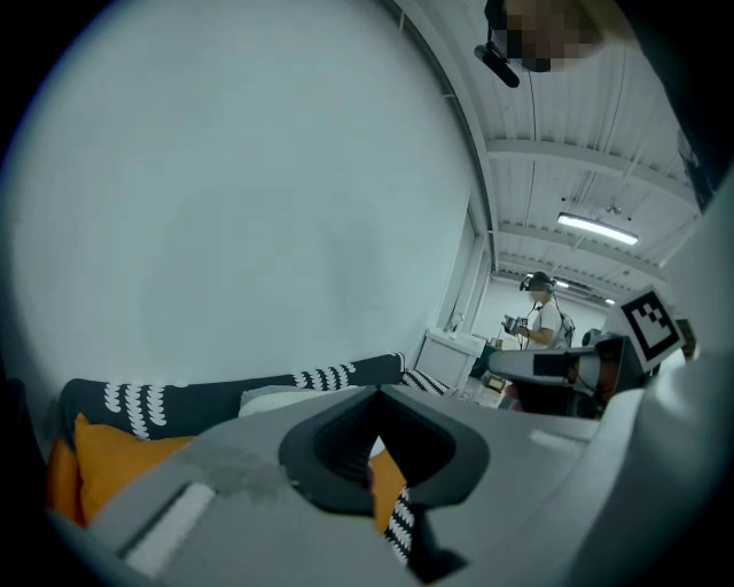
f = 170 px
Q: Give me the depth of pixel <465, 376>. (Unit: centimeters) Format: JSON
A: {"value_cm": 122.8}
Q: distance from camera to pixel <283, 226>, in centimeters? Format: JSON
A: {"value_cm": 45.3}
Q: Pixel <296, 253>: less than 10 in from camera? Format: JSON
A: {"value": false}
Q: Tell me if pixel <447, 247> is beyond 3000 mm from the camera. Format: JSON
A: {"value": false}
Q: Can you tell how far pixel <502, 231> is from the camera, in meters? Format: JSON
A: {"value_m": 2.551}
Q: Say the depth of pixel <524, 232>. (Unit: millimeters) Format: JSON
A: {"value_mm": 2316}
